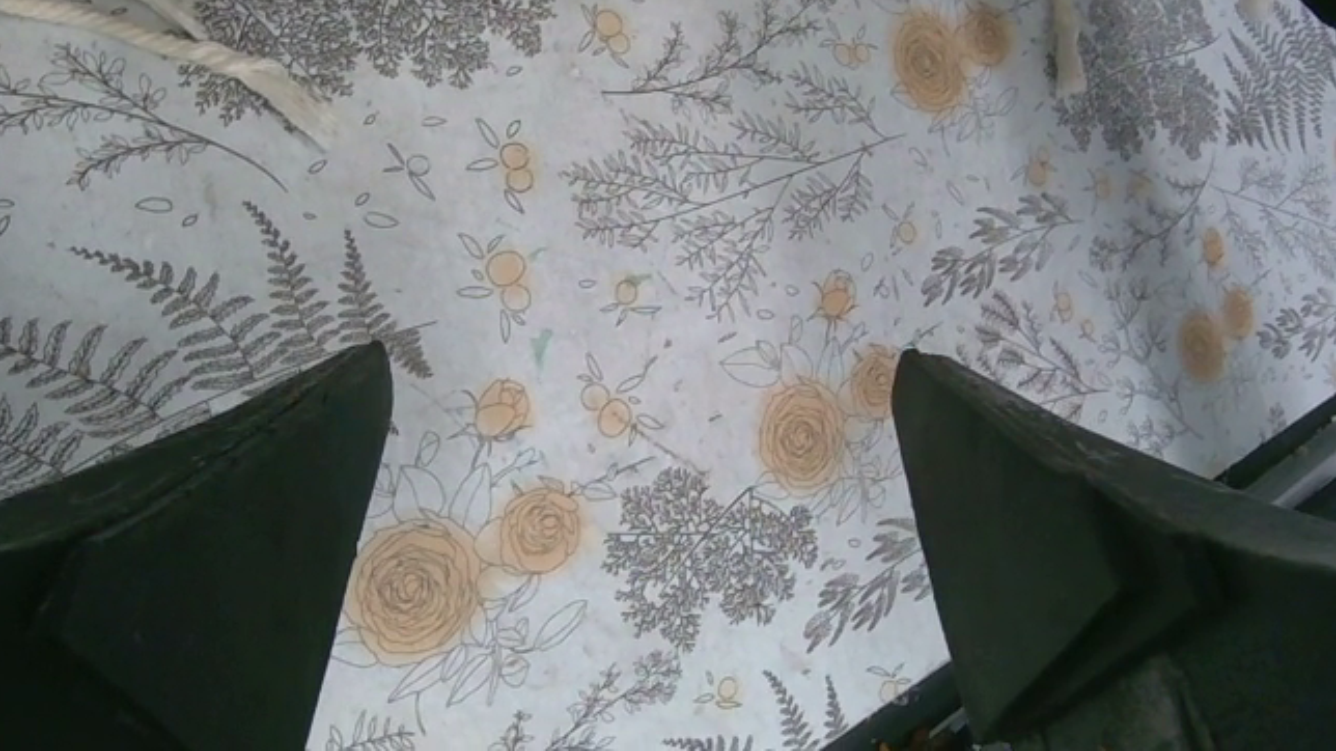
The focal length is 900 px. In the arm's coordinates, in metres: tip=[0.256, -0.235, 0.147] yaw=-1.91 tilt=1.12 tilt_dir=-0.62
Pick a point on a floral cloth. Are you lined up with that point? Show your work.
Floral cloth: pixel (720, 169)
Going straight down, the gripper lands at: (427, 393)
Error right in the image ≈ 0.104 m
Error up in the image ≈ 0.082 m
Image right, in the arm's axes = (cos(yaw), sin(yaw)) = (cos(-1.91), sin(-1.91)) = (-0.333, -0.943)
Image up, in the arm's axes = (-sin(yaw), cos(yaw)) = (0.943, -0.333)
Move = error right * image right + error up * image up = 0.104 * (-0.333, -0.943) + 0.082 * (0.943, -0.333) = (0.043, -0.125) m
Target = tip + move = (0.256, -0.235) + (0.043, -0.125) = (0.299, -0.360) m
Distance to move = sqrt(0.043^2 + (-0.125)^2) = 0.132 m
Lined up (within 0.02 m)? 0.132 >= 0.02, so no
